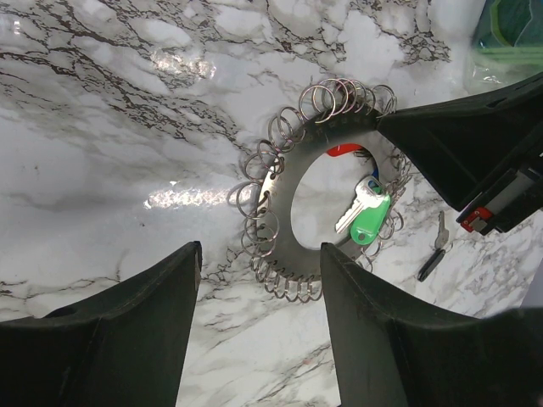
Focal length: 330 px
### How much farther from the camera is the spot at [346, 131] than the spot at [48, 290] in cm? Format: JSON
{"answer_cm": 7.2}

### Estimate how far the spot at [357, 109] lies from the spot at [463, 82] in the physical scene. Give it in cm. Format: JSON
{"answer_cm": 14.0}

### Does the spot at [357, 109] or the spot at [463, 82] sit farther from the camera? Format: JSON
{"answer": "spot at [463, 82]"}

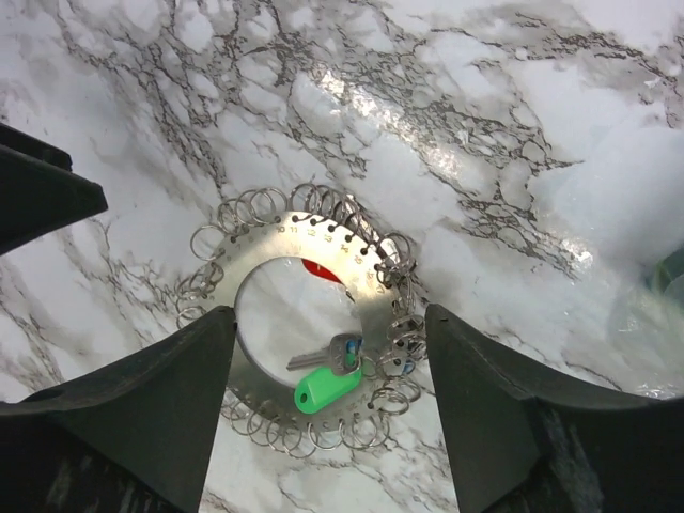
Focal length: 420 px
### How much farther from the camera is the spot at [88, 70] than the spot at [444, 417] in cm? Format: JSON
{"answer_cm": 15.3}

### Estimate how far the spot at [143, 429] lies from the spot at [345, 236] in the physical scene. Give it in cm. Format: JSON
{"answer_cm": 16.6}

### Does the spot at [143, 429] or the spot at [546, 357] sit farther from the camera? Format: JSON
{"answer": "spot at [546, 357]"}

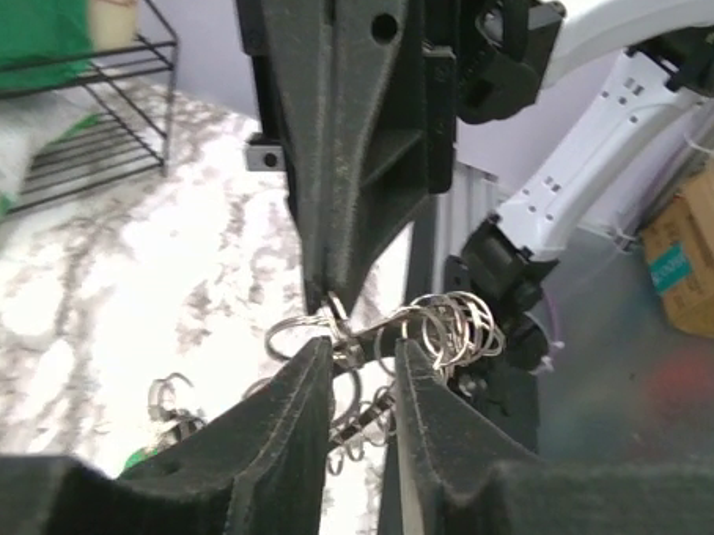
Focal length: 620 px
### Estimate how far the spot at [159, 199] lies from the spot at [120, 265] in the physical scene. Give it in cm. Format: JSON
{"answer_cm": 10.6}

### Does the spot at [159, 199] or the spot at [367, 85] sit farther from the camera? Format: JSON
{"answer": "spot at [159, 199]"}

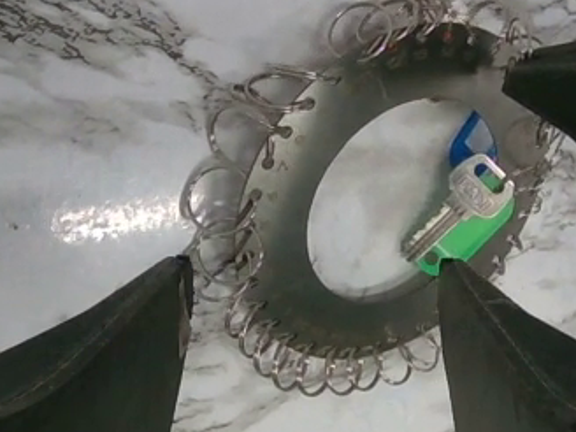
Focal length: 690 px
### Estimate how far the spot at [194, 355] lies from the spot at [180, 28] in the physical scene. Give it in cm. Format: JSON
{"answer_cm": 11.1}

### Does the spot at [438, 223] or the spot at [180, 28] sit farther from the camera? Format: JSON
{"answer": "spot at [438, 223]"}

